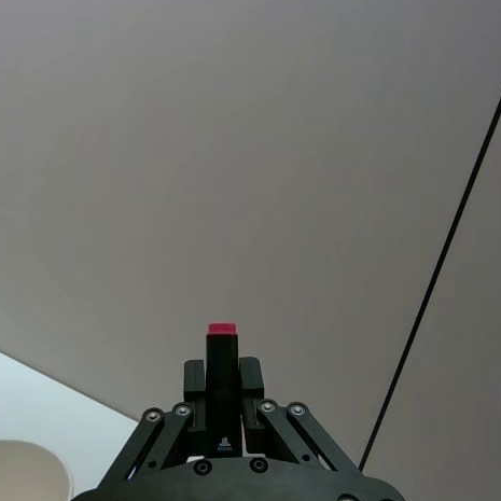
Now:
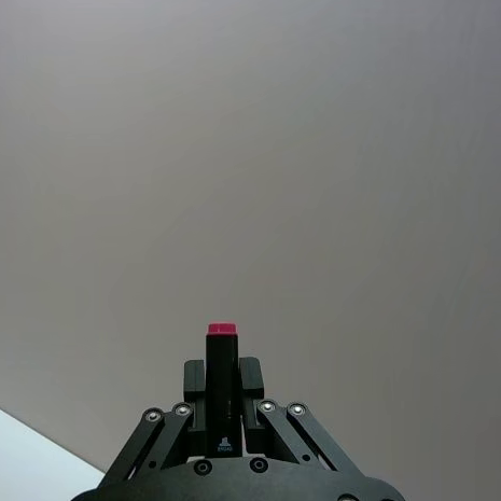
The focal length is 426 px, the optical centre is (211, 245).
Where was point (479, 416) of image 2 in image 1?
[347, 300]
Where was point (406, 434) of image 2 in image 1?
[289, 317]
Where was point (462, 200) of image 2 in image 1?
[355, 111]
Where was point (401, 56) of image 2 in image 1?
out of view
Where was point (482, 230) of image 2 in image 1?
[367, 139]
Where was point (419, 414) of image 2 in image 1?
[301, 300]
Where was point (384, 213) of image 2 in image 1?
[287, 120]
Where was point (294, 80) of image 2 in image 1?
out of view
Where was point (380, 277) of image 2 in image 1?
[279, 180]
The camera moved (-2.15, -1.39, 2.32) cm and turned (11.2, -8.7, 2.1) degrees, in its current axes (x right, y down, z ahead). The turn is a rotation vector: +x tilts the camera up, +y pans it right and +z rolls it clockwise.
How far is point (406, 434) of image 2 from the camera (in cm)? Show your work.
In image 1: (289, 317)
Lens distortion: small
With the camera's turn undone = (289, 317) rotated by (-11.2, 8.7, -2.1) degrees = (369, 408)
Shift in x = 369 - 406 = -37 px
Pixels from centre = 369 - 211 = 158 px
Depth = (focal length * move right - pixels from centre * move ahead) / shift = (426 * (-2.15) - 158 * 2.32) / (-37) = (-915.9 - 366.56) / (-37) = -1282.46 / (-37) = 34.7 cm
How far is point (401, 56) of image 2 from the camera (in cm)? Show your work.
In image 1: out of view, so can't triangulate
Estimated depth: about 32.7 cm
